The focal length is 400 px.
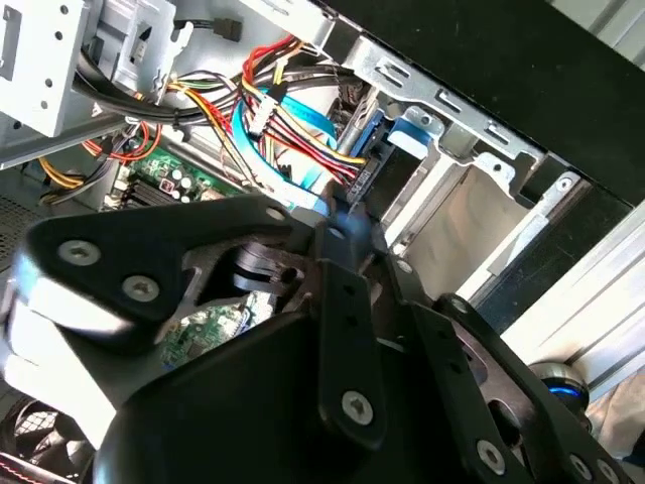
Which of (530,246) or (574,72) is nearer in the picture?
(574,72)

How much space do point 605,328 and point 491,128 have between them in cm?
32.9

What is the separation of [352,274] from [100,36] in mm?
304

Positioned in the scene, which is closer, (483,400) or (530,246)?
(483,400)

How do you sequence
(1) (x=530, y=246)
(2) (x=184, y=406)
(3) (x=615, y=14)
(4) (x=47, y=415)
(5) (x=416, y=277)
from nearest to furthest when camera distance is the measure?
(2) (x=184, y=406) < (5) (x=416, y=277) < (1) (x=530, y=246) < (3) (x=615, y=14) < (4) (x=47, y=415)

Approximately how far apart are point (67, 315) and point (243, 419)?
0.034m

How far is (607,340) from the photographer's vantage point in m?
0.376

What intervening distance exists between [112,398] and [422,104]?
140 mm

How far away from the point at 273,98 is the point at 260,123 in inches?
0.44

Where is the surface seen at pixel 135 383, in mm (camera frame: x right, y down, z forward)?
(-31, 24, 66)

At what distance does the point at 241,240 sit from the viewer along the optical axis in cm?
10.0

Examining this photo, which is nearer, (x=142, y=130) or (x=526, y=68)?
(x=526, y=68)

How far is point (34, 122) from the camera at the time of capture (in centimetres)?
17.1

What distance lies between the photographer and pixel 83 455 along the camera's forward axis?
317mm

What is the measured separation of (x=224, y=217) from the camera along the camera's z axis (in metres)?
0.100

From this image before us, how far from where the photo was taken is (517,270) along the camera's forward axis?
0.542 feet

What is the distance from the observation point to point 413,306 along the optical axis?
10.3 cm

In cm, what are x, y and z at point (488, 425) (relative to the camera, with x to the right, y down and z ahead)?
(3.1, 3.5, 7.4)

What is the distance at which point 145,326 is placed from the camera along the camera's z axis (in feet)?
0.218

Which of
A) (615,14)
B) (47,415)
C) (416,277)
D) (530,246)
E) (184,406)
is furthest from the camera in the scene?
(47,415)

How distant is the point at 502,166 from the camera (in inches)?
6.36

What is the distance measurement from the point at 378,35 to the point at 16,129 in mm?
188

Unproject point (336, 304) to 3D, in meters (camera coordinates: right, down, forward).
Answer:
(0.003, 0.014, 0.088)
